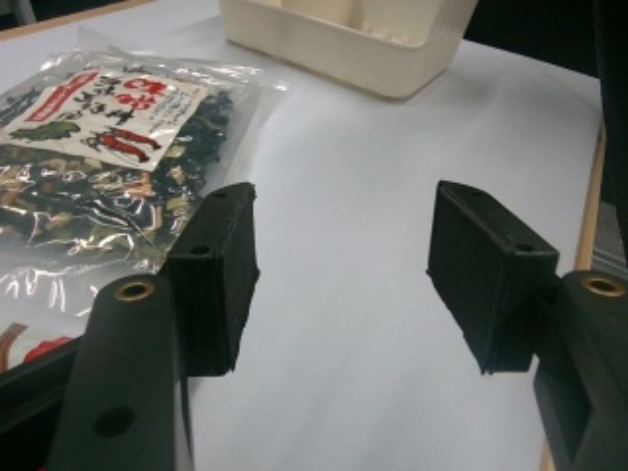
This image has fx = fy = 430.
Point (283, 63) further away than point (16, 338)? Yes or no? yes
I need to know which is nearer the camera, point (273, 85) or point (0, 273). point (0, 273)
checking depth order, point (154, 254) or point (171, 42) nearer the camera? point (154, 254)
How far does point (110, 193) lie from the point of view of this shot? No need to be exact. 0.22 meters
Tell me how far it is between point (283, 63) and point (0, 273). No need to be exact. 0.31 meters
